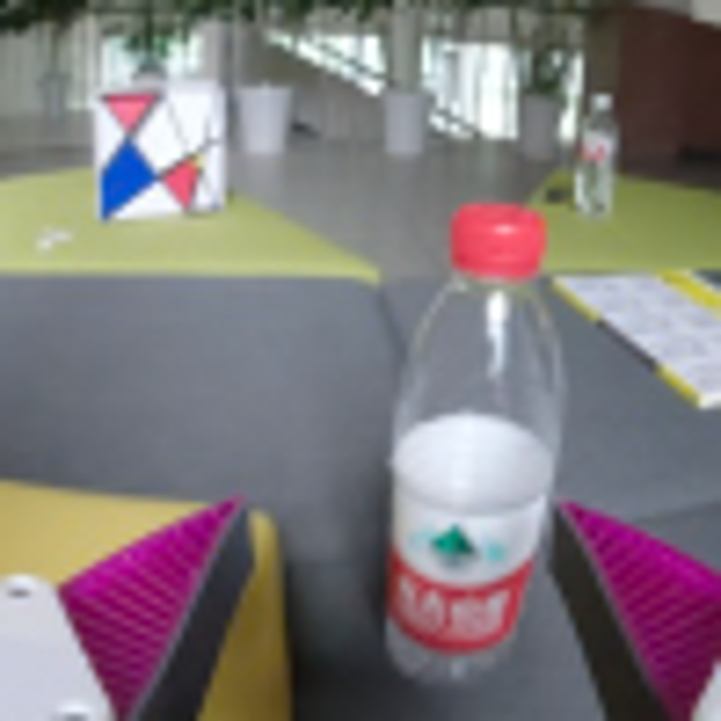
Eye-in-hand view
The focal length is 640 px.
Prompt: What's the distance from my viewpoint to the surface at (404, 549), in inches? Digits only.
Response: 10.0

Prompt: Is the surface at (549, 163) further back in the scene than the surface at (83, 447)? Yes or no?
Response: Yes

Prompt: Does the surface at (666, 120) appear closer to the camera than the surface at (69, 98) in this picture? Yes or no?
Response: Yes

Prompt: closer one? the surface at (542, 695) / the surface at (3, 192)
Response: surface at (542, 695)

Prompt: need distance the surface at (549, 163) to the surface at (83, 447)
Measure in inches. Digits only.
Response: 160.2

